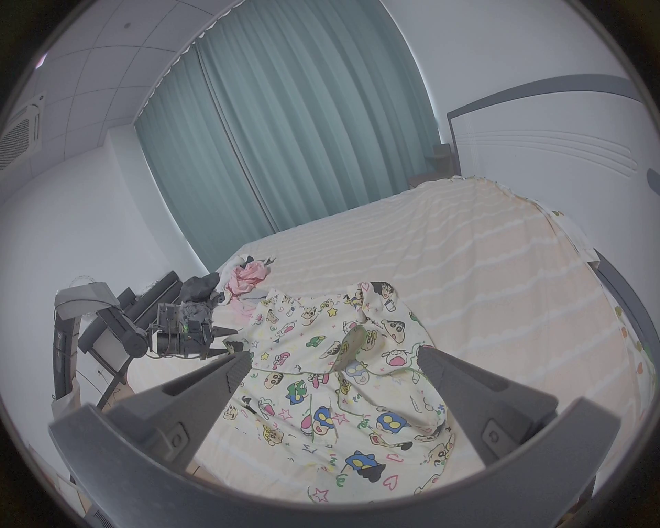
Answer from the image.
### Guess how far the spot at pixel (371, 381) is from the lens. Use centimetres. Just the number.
27.1

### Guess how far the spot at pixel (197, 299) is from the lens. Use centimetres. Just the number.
71.2

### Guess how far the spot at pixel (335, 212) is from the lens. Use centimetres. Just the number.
161.7

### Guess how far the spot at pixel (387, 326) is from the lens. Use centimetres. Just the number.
31.6

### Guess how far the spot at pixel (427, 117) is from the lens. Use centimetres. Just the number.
105.6

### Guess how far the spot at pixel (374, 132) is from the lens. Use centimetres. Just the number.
118.9

